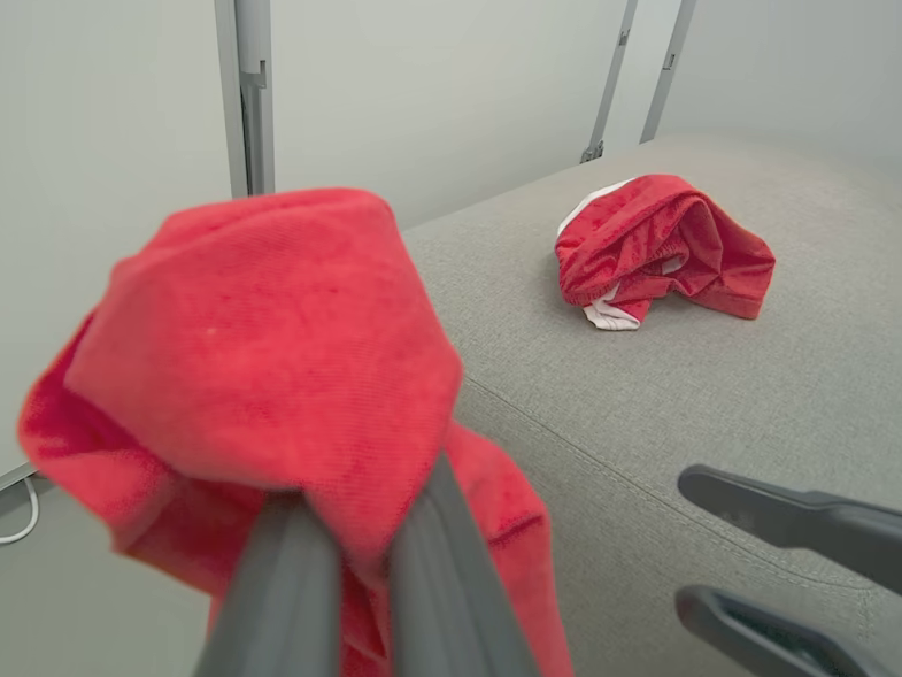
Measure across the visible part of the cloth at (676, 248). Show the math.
Real span ≈ 17.0 cm
Endpoints: (558, 259), (763, 241)
Span in pixels = √((763 − 558)² + (259 − 241)²) = 206 px
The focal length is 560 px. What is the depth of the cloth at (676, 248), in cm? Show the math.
Distance = focal length × real span ÷ span in pixels = 560 × 17.0 ÷ 206 = 46.2 cm
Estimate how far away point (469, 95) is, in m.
1.03
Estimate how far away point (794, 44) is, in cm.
109.7
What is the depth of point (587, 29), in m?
1.22
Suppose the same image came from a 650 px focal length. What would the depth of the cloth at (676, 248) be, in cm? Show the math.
Distance = focal length × real span ÷ span in pixels = 650 × 17.0 ÷ 206 = 53.6 cm
